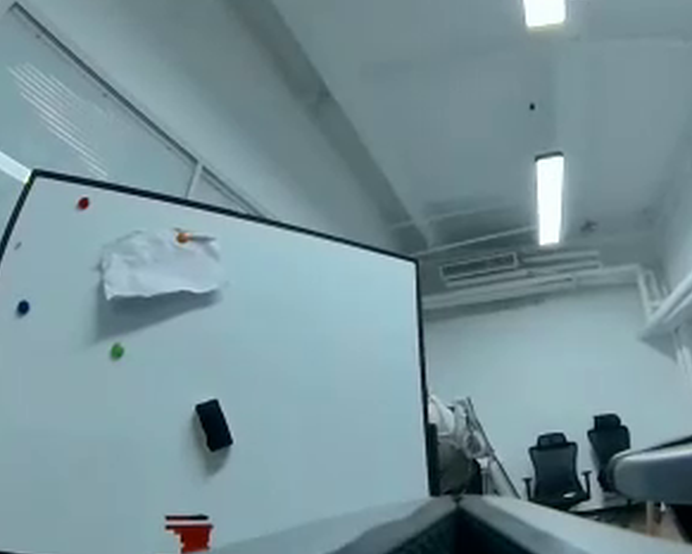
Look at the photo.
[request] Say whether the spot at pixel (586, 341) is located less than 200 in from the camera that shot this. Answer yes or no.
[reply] Yes.
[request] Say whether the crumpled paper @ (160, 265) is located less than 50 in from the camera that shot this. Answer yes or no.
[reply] Yes.
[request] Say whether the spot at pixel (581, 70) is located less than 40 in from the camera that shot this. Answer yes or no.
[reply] No.
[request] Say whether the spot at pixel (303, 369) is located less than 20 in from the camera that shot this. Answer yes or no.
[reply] No.
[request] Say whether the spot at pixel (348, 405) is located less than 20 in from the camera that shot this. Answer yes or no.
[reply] No.
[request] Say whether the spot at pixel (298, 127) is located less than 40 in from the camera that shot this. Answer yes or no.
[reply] No.
